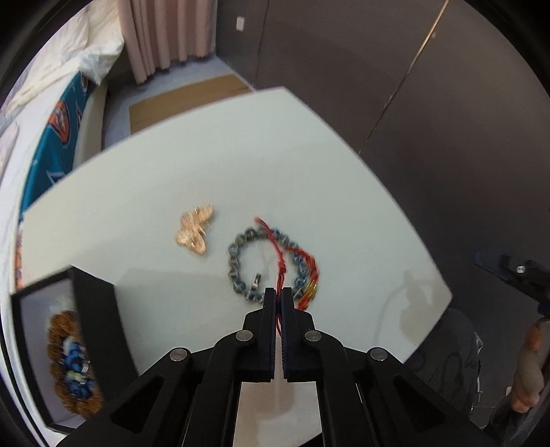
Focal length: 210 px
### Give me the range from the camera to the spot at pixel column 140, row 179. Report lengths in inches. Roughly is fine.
7 in from the camera.

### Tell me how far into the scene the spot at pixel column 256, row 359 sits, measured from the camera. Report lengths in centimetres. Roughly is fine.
It's roughly 7 cm from the lens.

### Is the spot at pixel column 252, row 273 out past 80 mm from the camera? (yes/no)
Yes

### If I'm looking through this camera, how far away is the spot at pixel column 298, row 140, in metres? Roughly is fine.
0.22 m from the camera.

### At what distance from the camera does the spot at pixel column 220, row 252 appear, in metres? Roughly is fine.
Its depth is about 0.16 m.

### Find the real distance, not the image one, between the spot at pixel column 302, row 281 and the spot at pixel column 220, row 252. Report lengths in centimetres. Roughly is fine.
They're about 7 cm apart.

